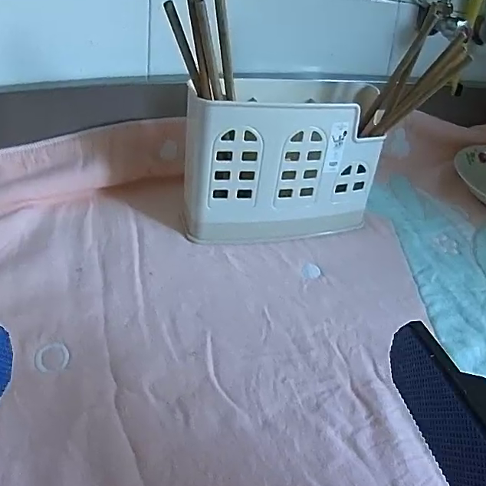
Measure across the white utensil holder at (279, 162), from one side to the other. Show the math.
True span ≈ 15.4 cm
Edges: (284, 80), (284, 238)
Span in pixels = 238 - 80 = 158 px
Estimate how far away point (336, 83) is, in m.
0.45
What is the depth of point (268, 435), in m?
0.27
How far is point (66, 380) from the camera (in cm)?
29.7
